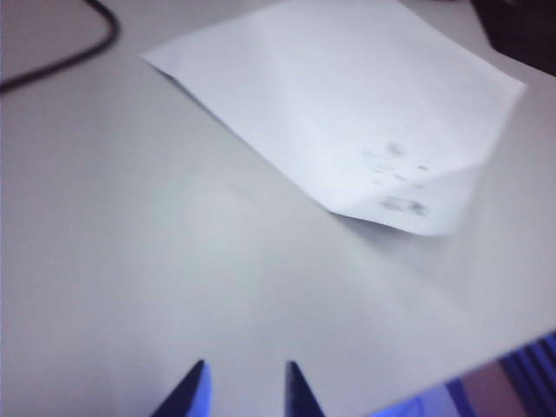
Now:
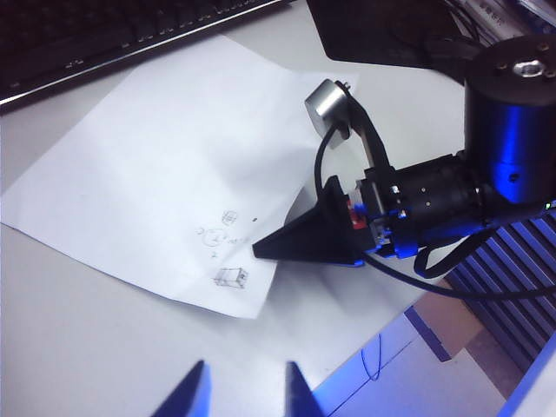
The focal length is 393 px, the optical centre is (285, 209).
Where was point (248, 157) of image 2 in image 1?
[418, 104]
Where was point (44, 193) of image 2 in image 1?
[204, 59]
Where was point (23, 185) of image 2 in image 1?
[184, 45]
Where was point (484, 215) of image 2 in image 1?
moved
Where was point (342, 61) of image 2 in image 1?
[513, 58]
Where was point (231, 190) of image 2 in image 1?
[399, 126]
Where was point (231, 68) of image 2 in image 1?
[402, 25]
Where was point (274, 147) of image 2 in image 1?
[445, 104]
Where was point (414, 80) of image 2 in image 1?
out of view
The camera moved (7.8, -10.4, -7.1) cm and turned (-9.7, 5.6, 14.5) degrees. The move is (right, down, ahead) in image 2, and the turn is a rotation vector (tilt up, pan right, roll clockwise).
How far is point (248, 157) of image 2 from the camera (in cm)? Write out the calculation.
In image 1: (418, 104)
Lens distortion: small
Corrected for the turn = (418, 104) rotated by (9.7, -5.6, -14.5) degrees = (344, 6)
Parallax in y = 6 - 157 = -151 px
Pixels from centre = 6 - 209 = -203 px
Depth = (focal length * move down - pixels from centre * move ahead) / parallax = (393 * (-10.4) - (-203) * (-7.1)) / (-151) = (-4087.2 - 1441.3) / (-151) = -5528.5 / (-151) = 36.6 cm
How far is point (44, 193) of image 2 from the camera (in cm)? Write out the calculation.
In image 1: (204, 59)
Lens distortion: small
Corrected for the turn = (204, 59) rotated by (9.7, -5.6, -14.5) degrees = (106, 5)
Parallax in y = 5 - 193 = -188 px
Pixels from centre = 5 - 209 = -204 px
Depth = (focal length * move down - pixels from centre * move ahead) / parallax = (393 * (-10.4) - (-204) * (-7.1)) / (-188) = (-4087.2 - 1448.4) / (-188) = -5535.6 / (-188) = 29.4 cm
